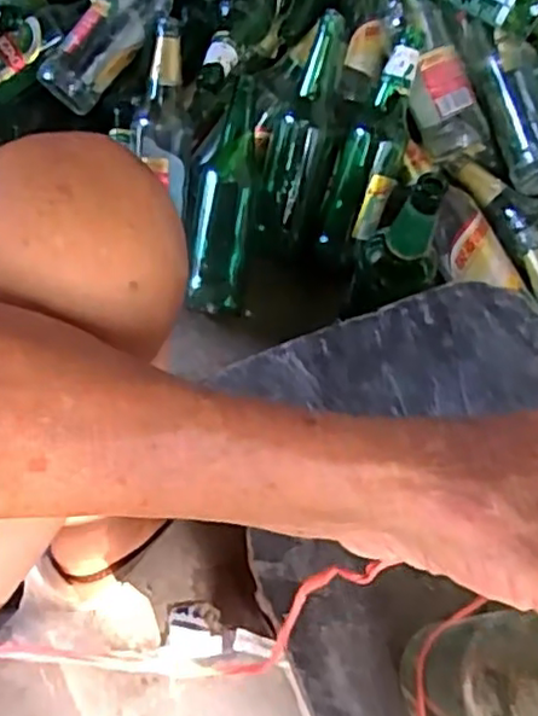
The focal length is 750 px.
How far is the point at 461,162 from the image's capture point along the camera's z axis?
86.7 cm

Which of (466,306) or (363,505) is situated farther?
(466,306)

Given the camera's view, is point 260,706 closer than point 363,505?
No

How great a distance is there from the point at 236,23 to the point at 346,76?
14.2 cm

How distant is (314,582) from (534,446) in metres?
0.187

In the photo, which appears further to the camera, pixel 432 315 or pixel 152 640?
pixel 152 640

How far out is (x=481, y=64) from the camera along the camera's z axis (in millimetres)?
851

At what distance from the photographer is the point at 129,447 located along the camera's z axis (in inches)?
9.31

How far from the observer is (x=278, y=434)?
246 mm

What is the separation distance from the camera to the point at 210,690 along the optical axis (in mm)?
703

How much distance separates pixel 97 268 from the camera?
0.270m

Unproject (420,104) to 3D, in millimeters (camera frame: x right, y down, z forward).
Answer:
(173, -294, 852)

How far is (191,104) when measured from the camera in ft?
2.838

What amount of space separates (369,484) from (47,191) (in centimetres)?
15.4

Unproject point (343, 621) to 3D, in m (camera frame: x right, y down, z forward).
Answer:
(0.048, 0.173, 0.521)

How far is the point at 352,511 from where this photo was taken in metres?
0.256

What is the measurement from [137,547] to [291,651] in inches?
8.48

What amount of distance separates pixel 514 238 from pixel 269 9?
387 millimetres

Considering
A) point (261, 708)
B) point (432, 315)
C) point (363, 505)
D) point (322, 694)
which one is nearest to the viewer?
point (363, 505)

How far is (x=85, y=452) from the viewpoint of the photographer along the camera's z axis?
0.233 m

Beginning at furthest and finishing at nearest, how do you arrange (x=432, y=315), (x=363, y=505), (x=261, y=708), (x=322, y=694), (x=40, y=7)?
(x=40, y=7), (x=261, y=708), (x=432, y=315), (x=322, y=694), (x=363, y=505)

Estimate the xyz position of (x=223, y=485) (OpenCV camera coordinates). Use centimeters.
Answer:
(-1.6, 4.1, 24.8)

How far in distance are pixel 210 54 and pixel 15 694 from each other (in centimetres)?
65.9
